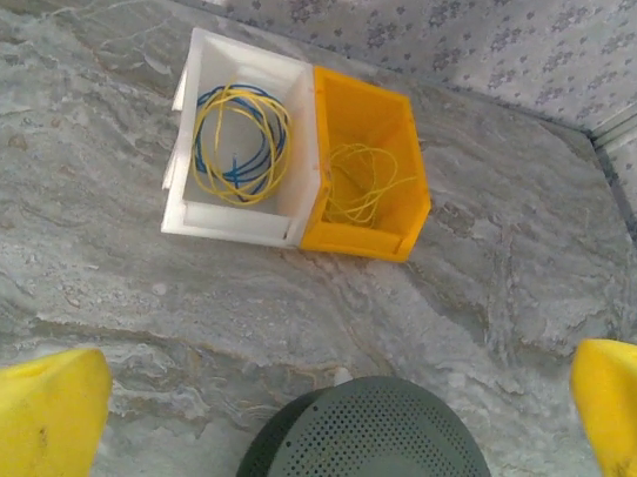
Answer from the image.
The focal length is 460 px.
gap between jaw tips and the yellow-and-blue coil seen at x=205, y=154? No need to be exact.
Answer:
approx. 36 cm
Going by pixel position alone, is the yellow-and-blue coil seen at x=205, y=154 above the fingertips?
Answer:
yes
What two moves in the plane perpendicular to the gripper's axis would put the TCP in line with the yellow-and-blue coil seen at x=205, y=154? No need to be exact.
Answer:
12 cm left / 8 cm down
